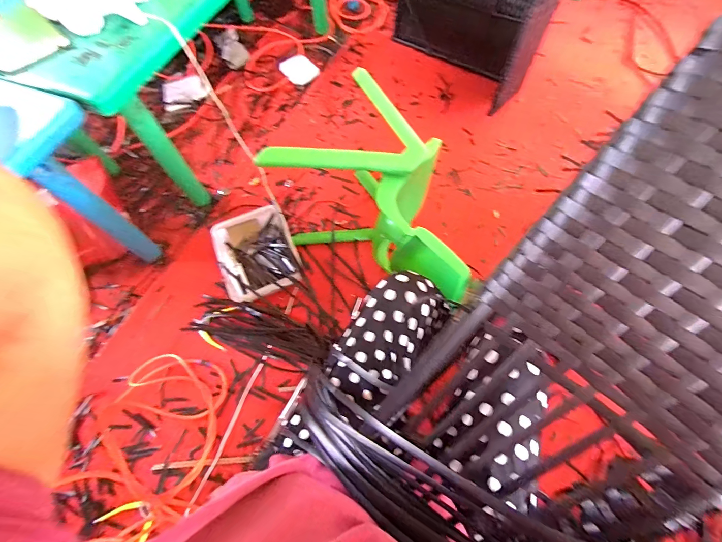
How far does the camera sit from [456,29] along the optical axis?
4.817 feet

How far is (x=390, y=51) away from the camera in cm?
152.4

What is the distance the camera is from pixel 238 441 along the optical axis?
843 millimetres

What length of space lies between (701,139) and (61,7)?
45.70 inches

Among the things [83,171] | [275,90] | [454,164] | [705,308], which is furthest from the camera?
[275,90]

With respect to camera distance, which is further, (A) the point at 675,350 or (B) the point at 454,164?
(B) the point at 454,164

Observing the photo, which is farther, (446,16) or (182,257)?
(446,16)

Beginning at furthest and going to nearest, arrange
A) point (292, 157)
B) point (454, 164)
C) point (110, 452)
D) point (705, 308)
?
point (454, 164) > point (110, 452) > point (292, 157) > point (705, 308)

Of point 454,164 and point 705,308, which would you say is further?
point 454,164

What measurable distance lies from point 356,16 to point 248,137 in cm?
90.5

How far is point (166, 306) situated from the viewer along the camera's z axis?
40.91 inches

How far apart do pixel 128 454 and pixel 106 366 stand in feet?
0.828

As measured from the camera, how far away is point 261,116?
1.423 meters

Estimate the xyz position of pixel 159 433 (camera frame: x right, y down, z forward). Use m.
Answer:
(-0.517, 0.418, 0.867)

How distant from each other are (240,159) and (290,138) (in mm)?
218

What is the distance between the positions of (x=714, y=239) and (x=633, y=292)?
0.046m

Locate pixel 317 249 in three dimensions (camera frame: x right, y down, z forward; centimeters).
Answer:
(-13.4, -6.6, 104.4)

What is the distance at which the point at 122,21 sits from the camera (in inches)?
32.12

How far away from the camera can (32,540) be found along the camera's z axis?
5.73 inches

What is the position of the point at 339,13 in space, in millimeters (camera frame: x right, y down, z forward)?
(-103, -1218, 1606)

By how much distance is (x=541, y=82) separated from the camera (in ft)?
4.833

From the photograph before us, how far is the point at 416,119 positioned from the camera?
1.351 metres

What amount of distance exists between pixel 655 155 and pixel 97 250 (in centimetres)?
131.4
